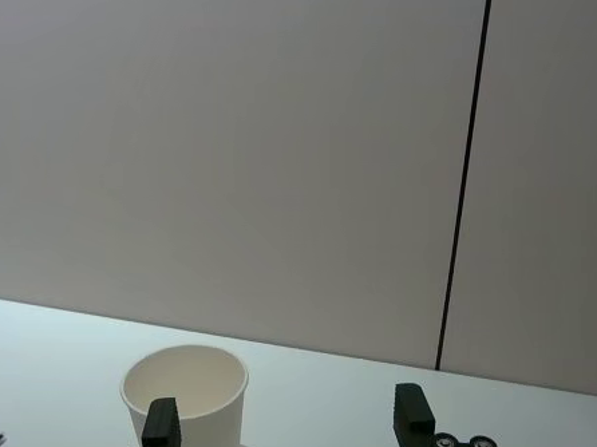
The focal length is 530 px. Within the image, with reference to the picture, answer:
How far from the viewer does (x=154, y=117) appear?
53.9 cm

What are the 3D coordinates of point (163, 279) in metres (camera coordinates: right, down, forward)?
(-0.159, 0.065, 0.612)

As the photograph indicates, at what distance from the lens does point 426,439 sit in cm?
14.6

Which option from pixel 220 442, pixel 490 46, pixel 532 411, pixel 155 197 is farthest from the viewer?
pixel 155 197

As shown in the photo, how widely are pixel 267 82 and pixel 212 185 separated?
0.402ft

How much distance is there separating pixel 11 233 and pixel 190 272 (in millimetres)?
245

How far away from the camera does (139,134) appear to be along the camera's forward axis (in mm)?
551

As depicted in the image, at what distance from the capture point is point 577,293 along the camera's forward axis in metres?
0.49

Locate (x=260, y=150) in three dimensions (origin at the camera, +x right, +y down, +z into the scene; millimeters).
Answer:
(-38, -71, 523)

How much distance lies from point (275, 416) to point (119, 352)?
202mm

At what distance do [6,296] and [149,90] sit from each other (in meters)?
0.37

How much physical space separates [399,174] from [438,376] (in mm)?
220

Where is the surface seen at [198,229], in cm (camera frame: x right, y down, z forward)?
(-11.0, 0.7, 57.5)

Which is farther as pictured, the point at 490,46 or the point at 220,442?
the point at 490,46

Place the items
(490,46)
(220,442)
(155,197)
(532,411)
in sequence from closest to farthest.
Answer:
(220,442)
(490,46)
(532,411)
(155,197)

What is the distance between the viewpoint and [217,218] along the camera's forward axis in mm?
564

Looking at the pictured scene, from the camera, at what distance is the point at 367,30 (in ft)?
1.50

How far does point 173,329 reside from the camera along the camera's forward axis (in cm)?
62.8

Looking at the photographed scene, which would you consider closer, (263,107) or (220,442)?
(220,442)

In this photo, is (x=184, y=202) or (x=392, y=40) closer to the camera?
(x=392, y=40)

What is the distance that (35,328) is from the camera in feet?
1.99

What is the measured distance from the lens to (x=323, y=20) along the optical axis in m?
0.46

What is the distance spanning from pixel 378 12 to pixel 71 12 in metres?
0.30
